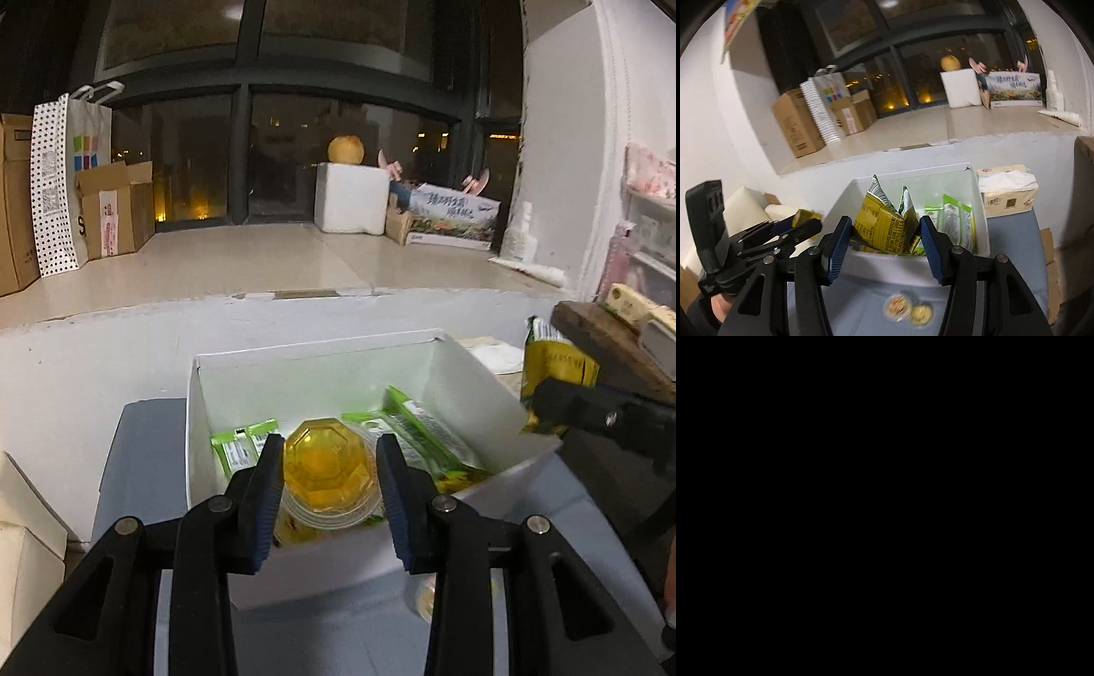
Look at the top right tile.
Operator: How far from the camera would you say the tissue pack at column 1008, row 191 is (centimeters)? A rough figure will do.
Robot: ~24 cm
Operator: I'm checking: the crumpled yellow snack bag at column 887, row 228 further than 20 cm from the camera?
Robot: no
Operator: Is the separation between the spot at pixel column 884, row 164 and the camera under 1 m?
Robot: yes
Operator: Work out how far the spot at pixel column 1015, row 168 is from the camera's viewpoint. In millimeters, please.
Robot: ~268 mm
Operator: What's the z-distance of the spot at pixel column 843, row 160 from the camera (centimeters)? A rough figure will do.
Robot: ~55 cm
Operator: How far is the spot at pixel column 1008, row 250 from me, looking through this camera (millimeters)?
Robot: ~209 mm
